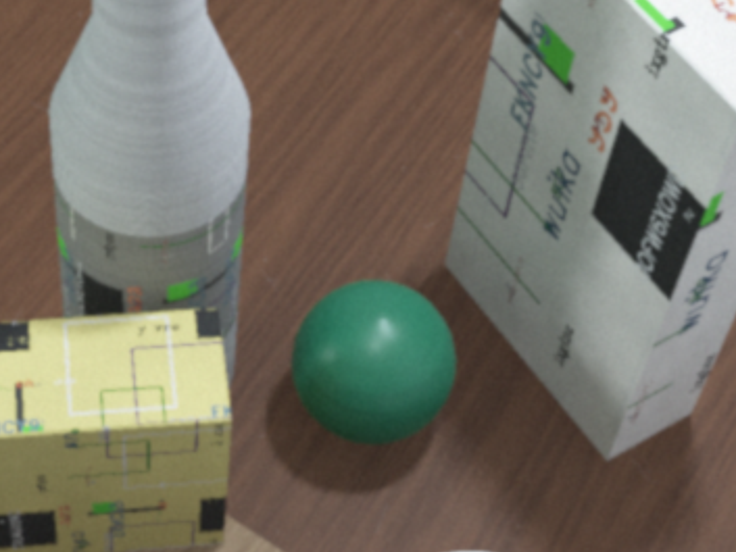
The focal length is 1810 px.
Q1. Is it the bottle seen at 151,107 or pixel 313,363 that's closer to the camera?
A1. the bottle seen at 151,107

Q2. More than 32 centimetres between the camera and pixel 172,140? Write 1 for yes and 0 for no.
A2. 1

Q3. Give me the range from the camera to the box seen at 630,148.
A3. 54.9 centimetres

